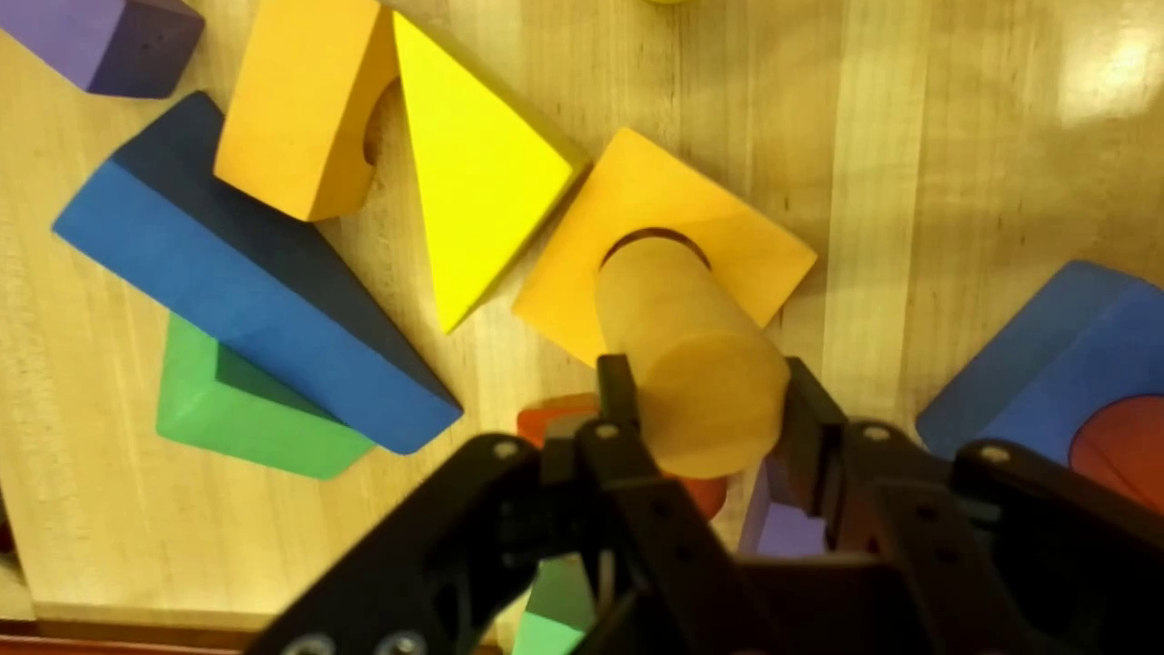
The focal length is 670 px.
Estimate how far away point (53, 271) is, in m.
0.301
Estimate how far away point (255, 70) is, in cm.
21.5
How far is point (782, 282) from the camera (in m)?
0.214
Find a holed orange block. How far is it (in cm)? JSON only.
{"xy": [727, 240], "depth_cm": 21.5}
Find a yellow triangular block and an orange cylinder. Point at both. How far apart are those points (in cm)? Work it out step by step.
Yellow triangular block: at (483, 173), depth ~ 21.0 cm
Orange cylinder: at (691, 350), depth ~ 14.6 cm
Gap across the image ~ 7.7 cm
Depth gap = 21.0 - 14.6 = 6.4 cm
Distance = sqrt(gap across the image**2 + depth gap**2) = sqrt(7.7**2 + 6.4**2) = 10.0 cm
